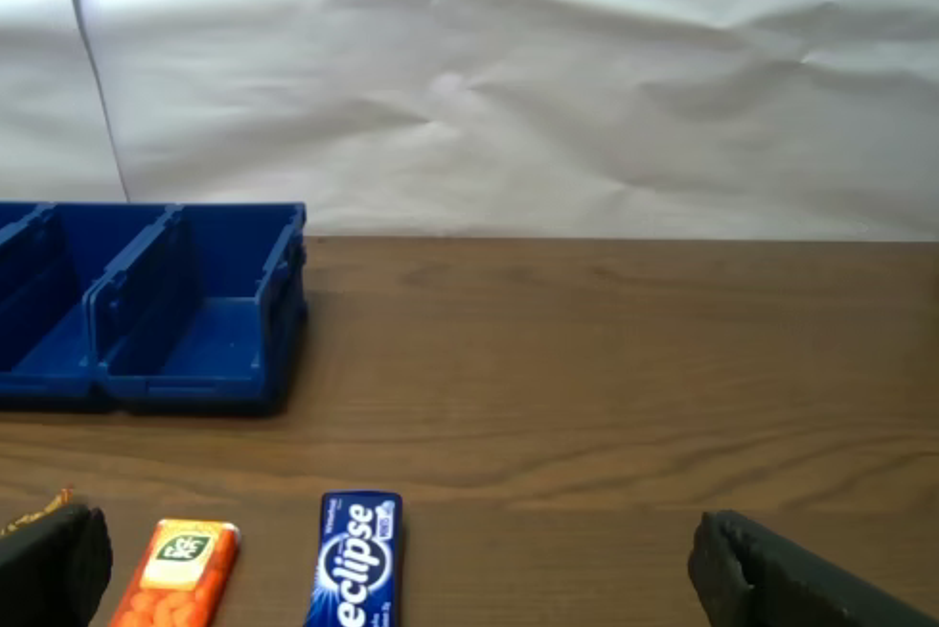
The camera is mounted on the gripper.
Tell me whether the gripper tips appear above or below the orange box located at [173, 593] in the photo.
Above
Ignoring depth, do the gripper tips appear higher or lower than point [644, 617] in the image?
Higher
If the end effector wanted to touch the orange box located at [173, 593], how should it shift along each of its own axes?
10 centimetres to the left, then 15 centimetres down, then 10 centimetres forward
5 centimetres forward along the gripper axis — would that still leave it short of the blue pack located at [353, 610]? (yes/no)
Yes
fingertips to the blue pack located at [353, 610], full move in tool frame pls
2 centimetres to the left, then 14 centimetres down, then 9 centimetres forward
